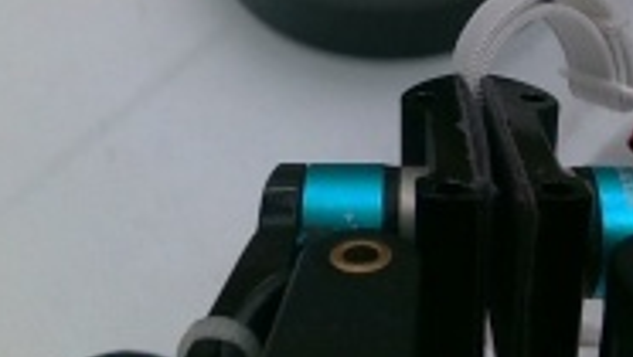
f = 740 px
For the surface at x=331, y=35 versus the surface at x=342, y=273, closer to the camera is the surface at x=342, y=273.
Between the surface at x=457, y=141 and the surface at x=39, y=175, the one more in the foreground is the surface at x=457, y=141.
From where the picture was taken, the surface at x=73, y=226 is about 0.25 m away.
